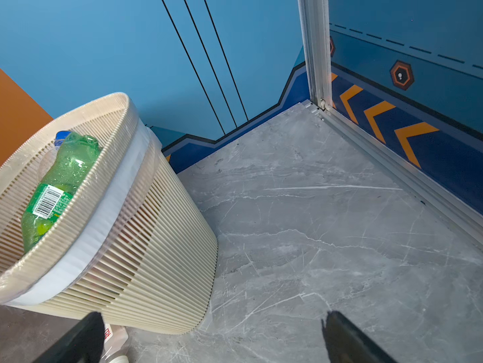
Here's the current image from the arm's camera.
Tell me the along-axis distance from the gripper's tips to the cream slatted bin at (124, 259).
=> roughly 4.6 in
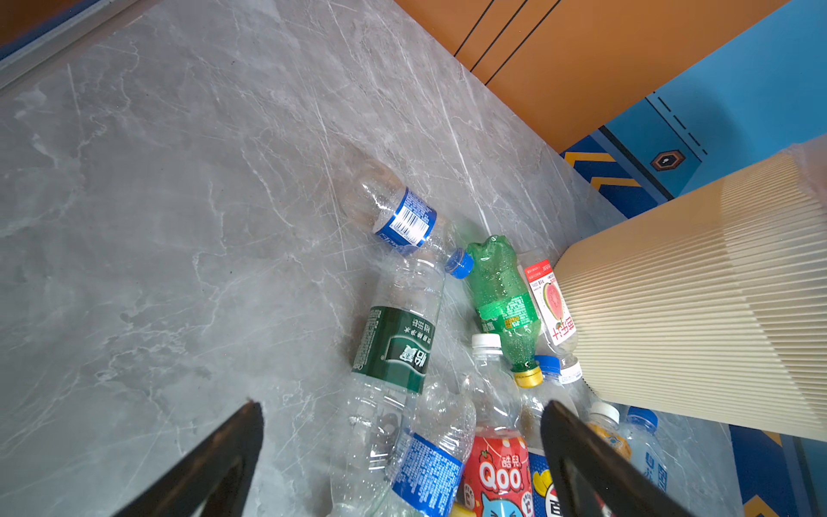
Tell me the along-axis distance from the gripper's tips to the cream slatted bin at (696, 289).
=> roughly 6.6 in
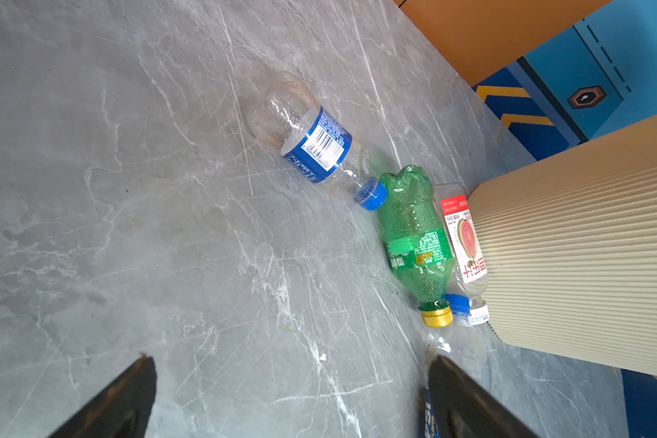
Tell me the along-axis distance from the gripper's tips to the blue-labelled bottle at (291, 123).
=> roughly 7.2 in
